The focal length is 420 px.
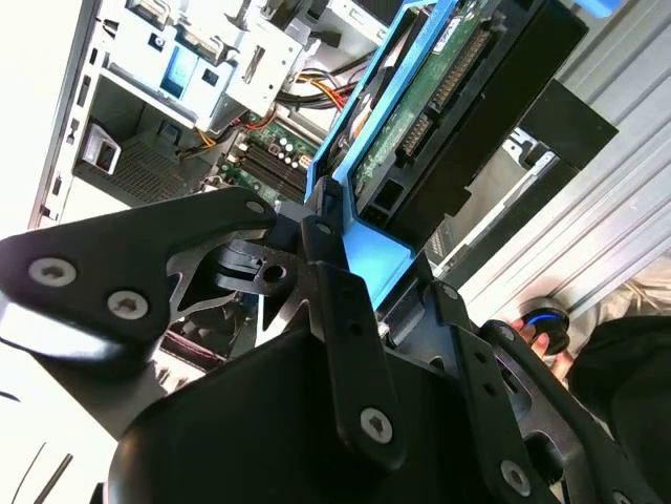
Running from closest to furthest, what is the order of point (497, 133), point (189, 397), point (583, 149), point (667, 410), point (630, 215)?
point (189, 397), point (497, 133), point (583, 149), point (630, 215), point (667, 410)

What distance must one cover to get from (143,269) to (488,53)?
0.328 ft

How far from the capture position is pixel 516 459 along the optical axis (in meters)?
0.07

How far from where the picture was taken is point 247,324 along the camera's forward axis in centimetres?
55.7

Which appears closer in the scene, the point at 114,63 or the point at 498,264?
the point at 114,63

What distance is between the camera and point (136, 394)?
2.62 inches

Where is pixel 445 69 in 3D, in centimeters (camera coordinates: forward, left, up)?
(11.7, -3.1, 5.1)

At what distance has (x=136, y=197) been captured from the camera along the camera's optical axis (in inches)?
15.35

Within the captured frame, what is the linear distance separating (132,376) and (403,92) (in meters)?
0.12

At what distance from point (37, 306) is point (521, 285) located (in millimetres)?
585

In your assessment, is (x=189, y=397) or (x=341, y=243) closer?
(x=189, y=397)

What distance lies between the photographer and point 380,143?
14.7 cm

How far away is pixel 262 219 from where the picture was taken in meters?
0.11

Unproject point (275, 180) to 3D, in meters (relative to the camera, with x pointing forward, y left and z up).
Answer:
(0.492, 0.070, 0.083)

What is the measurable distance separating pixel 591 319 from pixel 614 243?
33.0 centimetres

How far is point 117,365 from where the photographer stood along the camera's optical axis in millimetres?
65

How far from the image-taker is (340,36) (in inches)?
16.78

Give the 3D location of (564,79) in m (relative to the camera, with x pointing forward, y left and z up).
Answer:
(0.431, -0.242, 0.179)

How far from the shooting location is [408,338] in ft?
0.41

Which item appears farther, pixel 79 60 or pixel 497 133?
pixel 79 60

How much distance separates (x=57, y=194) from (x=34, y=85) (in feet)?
0.31

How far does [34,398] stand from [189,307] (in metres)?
0.04

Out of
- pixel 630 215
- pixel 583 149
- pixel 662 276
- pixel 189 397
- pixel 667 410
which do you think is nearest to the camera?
pixel 189 397
